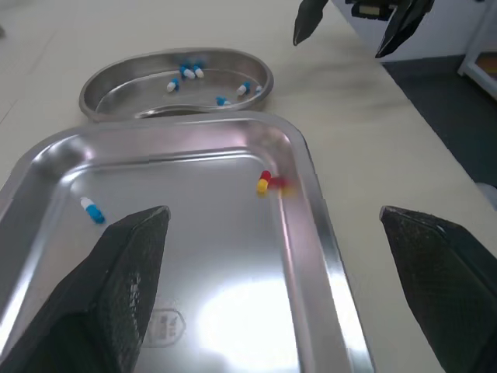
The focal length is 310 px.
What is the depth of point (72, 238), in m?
0.216
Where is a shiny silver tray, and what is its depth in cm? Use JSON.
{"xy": [126, 89], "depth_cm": 33.1}
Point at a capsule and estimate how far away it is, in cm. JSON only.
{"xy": [95, 214], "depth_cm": 21.2}
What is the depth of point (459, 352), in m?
0.066
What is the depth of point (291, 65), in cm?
34.9
